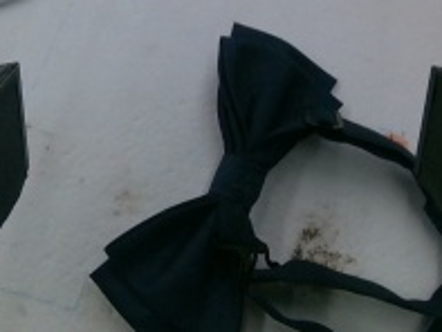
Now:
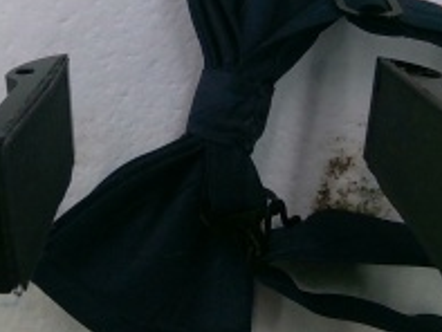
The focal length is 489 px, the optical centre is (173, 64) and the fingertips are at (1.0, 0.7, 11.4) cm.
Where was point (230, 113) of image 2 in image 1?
[237, 180]
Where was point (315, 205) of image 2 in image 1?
[291, 259]
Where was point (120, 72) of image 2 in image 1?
[169, 156]
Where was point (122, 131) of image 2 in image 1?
[165, 194]
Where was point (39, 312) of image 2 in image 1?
[90, 316]
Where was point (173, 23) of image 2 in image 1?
[207, 129]
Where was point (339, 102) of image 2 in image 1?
[313, 190]
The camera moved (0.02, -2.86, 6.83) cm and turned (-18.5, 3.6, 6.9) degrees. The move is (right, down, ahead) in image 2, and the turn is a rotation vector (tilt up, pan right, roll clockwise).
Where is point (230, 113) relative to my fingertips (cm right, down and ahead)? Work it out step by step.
Match in image 1: (237, 180)
Lens distortion: small
Without the rotation = (237, 180) rotated by (18.5, -3.6, -6.9) degrees = (208, 14)
Disparity in y = 14 − 113 = -99 px
Pixels from centre = 14 − 64 = -50 px
Depth = (focal length × move down − pixels from centre × move ahead) / disparity = (489 × (-2.86) − (-50) × 6.83) / (-99) = (-1398.54 − (-341.5)) / (-99) = -1057.04 / (-99) = 10.7 cm
Right of the camera = (x − centre x) × depth / focal length = (230 − 173) × 10.7 / 489 = 1.2 cm
Down from the camera = (y − centre y) × depth / focal length = (113 − 64) × 10.7 / 489 = 1.1 cm
From the fingertips = (right, down, depth) − fingertips = (1.2, 1.1, 10.7) − (1.0, 0.7, 11.4) = (0.2, 0.4, -0.7) cm
Is that point where the fingertips would close? yes
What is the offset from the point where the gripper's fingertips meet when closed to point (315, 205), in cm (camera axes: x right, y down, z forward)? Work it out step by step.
Match in image 1: (291, 259)
Lens distortion: small
Without the rotation = (291, 259) rotated by (18.5, -3.6, -6.9) degrees = (264, 78)
Disparity in y = 78 − 205 = -127 px
Pixels from centre = 78 − 64 = 14 px
Depth = (focal length × move down − pixels from centre × move ahead) / disparity = (489 × (-2.86) − 14 × 6.83) / (-127) = (-1398.54 − 95.62) / (-127) = -1494.16 / (-127) = 11.8 cm
Right of the camera = (x − centre x) × depth / focal length = (315 − 173) × 11.8 / 489 = 3.4 cm
Down from the camera = (y − centre y) × depth / focal length = (205 − 64) × 11.8 / 489 = 3.4 cm
From the fingertips = (right, down, depth) − fingertips = (3.4, 3.4, 11.8) − (1.0, 0.7, 11.4) = (2.4, 2.7, 0.4) cm
Is that point where the fingertips would close? no
